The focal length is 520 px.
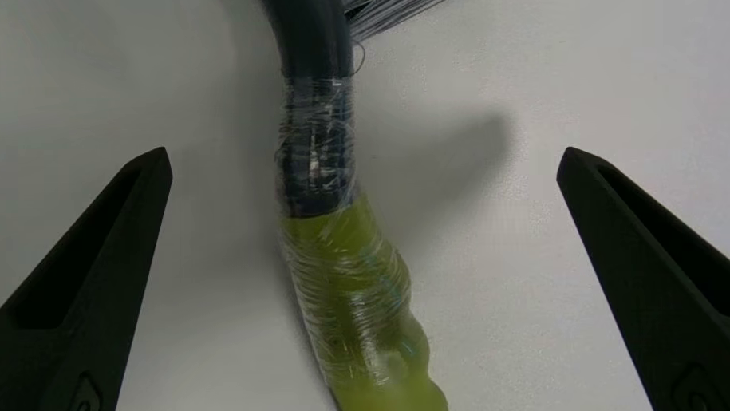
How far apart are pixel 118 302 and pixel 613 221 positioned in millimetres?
93

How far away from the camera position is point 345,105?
0.109 meters

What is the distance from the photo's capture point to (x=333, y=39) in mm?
101

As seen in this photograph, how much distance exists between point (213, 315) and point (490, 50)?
107 millimetres

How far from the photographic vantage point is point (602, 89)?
0.478 feet

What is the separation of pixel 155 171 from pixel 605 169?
0.314ft

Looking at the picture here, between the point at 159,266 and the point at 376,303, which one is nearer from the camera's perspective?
the point at 376,303

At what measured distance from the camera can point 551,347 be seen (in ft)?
0.531

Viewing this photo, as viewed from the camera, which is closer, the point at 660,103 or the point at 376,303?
the point at 376,303

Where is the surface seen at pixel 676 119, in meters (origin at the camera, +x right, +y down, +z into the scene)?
(0.088, -0.025, 0.150)

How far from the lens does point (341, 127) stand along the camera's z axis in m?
0.109

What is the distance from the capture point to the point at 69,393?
68 mm

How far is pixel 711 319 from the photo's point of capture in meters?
0.077

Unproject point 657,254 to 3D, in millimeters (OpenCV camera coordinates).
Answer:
(49, 8, 89)

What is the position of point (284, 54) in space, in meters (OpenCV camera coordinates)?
(-0.017, -0.031, 0.104)

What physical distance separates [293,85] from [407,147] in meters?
0.046

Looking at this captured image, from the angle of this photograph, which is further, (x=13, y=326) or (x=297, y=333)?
(x=297, y=333)

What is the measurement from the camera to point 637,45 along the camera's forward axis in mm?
144

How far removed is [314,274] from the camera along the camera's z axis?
11.8 centimetres

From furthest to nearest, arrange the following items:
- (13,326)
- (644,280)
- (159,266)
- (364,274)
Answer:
(159,266) → (364,274) → (644,280) → (13,326)

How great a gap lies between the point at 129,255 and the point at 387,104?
77 mm

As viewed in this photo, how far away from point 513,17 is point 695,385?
97 millimetres

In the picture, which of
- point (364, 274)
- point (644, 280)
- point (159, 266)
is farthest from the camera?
point (159, 266)
